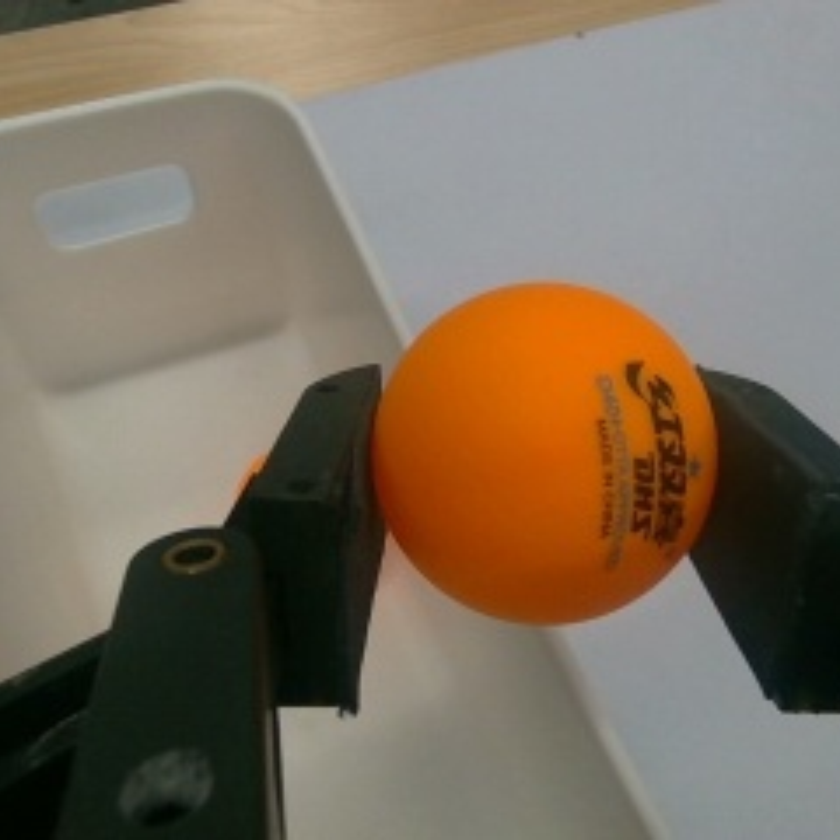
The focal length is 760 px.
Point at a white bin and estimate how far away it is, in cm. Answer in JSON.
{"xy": [124, 267], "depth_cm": 22.1}
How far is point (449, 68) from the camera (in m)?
0.343
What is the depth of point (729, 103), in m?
0.354
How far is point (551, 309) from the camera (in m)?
0.092
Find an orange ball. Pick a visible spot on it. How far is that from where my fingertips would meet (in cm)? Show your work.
Where the fingertips would meet: pixel (523, 433), depth ~ 11.2 cm
Orange ball: pixel (544, 432), depth ~ 8.3 cm
Forward = object depth - fingertip depth = 8.3 - 11.2 = -2.9 cm
Right of the fingertips ~ 0.0 cm
Down from the fingertips ~ -0.1 cm
Straight-line distance = sqrt(forward**2 + right**2 + down**2) = sqrt((-2.9)**2 + 0.0**2 + (-0.1)**2) = 2.9 cm
